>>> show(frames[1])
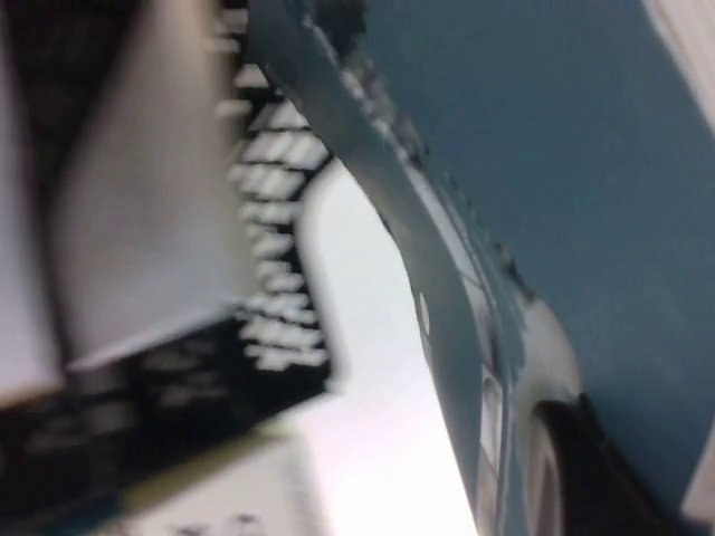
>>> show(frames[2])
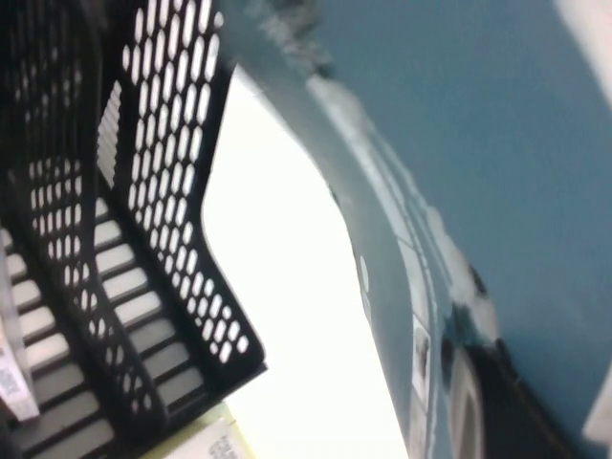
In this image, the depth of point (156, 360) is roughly 48.8 cm.
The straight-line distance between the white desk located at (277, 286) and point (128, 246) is 17.2 cm.
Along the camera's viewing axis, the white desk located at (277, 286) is 62.4 cm out.
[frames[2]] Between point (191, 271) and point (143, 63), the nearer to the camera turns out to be point (143, 63).
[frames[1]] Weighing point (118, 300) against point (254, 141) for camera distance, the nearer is point (118, 300).
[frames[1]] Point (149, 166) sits 22.4 cm from the camera.
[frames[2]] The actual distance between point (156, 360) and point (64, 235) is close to 13.5 cm.
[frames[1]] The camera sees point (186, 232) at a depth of 21.2 cm.
